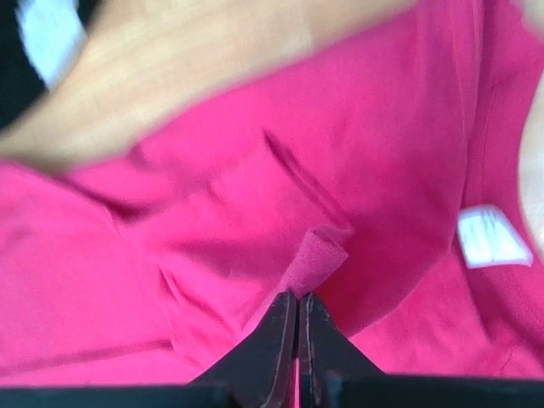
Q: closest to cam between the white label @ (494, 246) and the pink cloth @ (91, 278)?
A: The white label
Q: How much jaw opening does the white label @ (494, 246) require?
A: 3 centimeters
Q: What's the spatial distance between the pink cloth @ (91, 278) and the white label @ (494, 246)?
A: 28 centimeters
